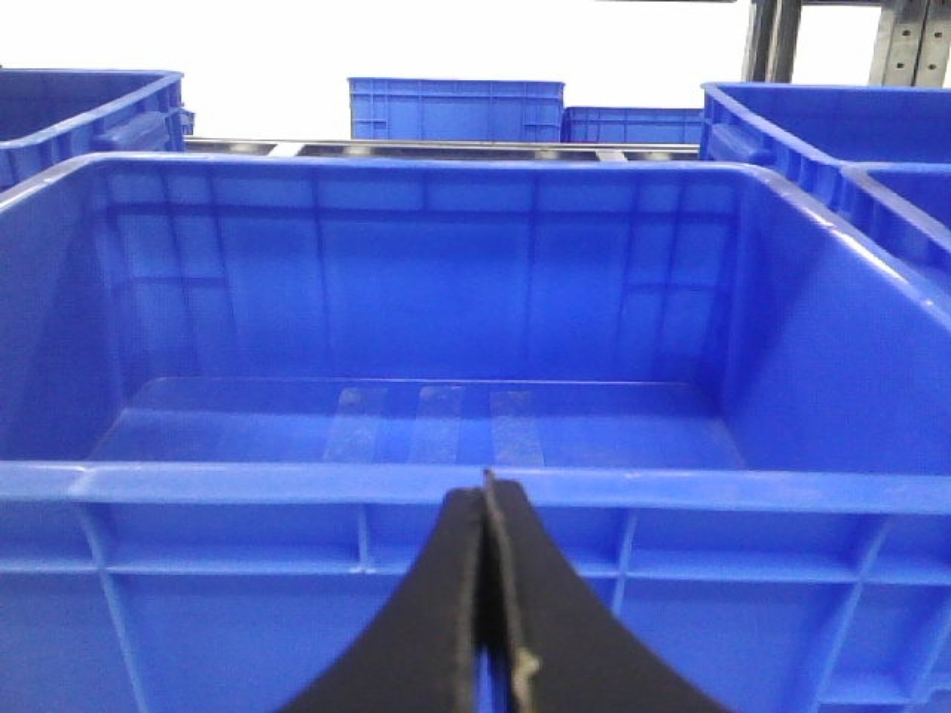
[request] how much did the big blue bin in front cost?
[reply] can't tell from the photo
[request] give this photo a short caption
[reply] gripper in front of an empty blue bin
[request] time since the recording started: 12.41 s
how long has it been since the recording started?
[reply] it's been 12.41 s since the recording started.
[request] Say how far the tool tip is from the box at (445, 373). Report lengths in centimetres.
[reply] about 41 cm
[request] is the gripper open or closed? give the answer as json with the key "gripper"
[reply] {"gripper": "closed"}
